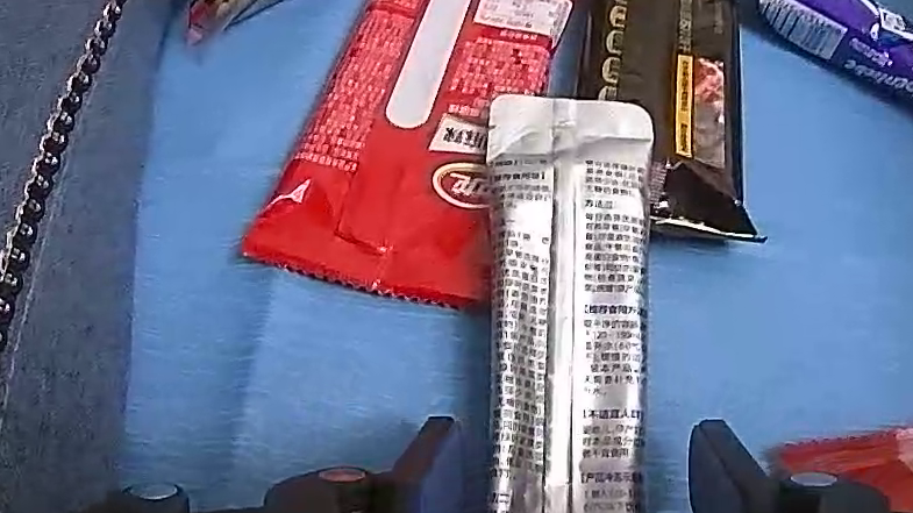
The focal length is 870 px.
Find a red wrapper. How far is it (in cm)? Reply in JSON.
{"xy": [419, 106], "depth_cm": 21.7}
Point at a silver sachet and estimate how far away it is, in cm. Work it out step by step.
Pixel: (569, 337)
Edge pixels: (491, 386), (646, 388)
Apparent size = sqrt((646 - 491)**2 + (388 - 386)**2) = 155 px
Physical size ~ 2.9 cm
Depth = focal length * physical size / apparent size = 870 * 2.9 / 155 = 16.3 cm
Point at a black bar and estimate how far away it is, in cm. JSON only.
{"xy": [669, 80], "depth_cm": 23.2}
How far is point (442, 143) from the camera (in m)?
0.211
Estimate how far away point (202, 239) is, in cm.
19.6
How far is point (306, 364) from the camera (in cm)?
18.0
